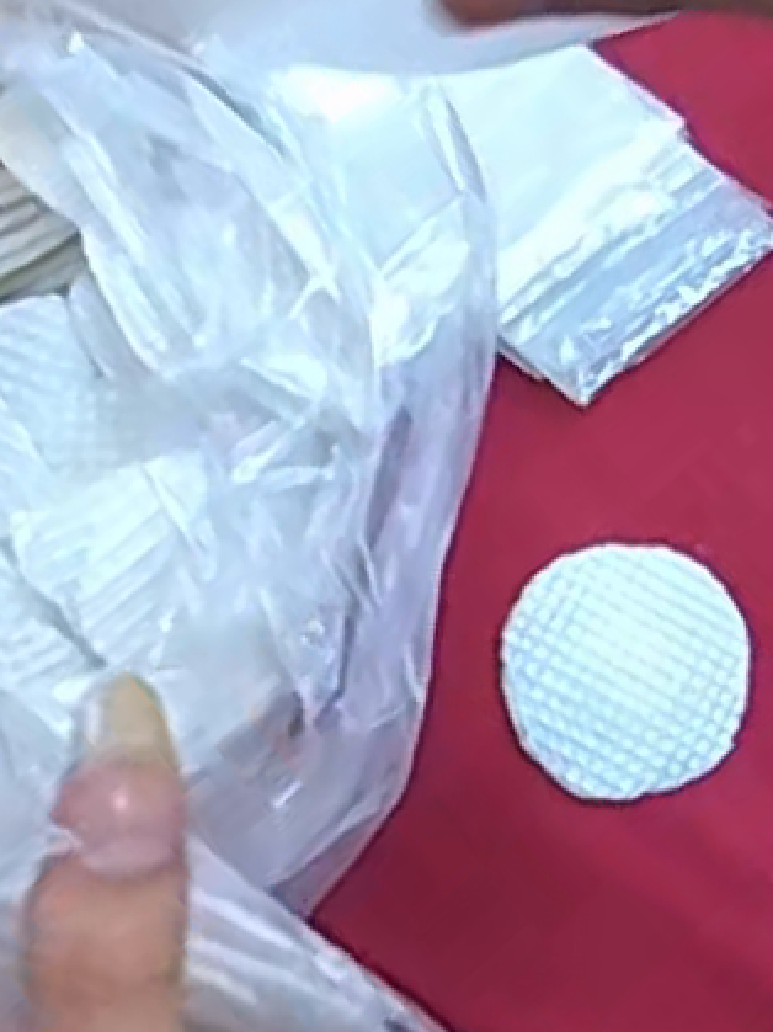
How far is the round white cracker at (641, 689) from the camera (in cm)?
53.1
